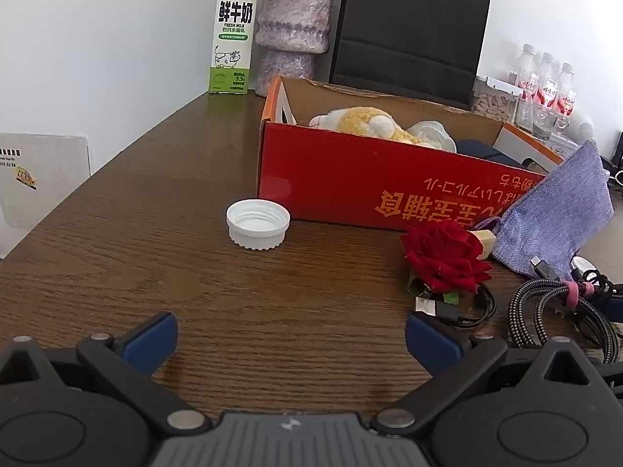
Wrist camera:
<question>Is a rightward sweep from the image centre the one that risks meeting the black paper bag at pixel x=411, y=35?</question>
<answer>Yes.</answer>
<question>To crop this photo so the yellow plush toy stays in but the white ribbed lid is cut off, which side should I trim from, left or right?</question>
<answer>Left.</answer>
